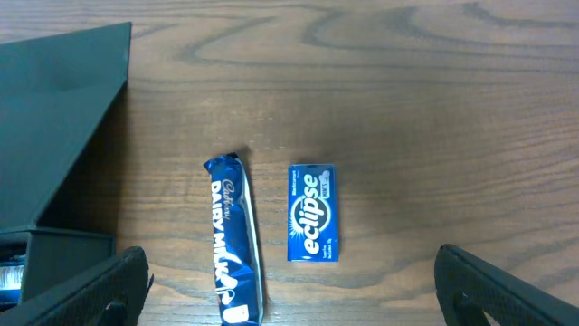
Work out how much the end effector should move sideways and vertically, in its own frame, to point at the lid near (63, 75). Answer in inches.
9.9 in left; 0.9 in up
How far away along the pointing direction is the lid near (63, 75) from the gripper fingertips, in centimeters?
26.2 cm
